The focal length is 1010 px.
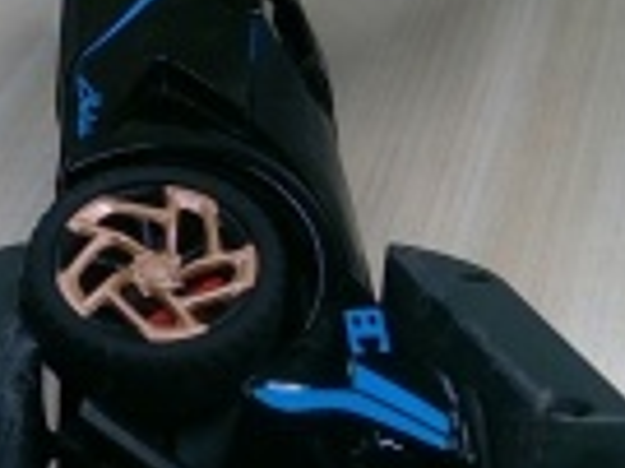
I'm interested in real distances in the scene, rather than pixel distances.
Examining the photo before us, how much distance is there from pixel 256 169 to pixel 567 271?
0.325ft

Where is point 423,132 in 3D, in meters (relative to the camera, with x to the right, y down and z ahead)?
(0.019, -0.019, 0.192)

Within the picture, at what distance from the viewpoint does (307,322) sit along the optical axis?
0.266ft

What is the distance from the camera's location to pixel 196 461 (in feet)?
0.24

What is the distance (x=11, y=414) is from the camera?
2.85 inches

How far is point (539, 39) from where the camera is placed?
0.21 m

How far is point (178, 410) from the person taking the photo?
74 mm

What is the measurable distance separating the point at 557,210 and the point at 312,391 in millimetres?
118

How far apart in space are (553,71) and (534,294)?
55mm

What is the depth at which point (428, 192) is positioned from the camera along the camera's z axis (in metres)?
0.18

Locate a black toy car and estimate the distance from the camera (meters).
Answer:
[187,280], 0.077 meters

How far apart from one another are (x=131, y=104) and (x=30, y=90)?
0.10 meters

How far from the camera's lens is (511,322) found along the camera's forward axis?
8.3cm

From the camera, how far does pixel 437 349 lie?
0.09 meters

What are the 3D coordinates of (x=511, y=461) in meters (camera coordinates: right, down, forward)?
(0.014, 0.016, 0.074)
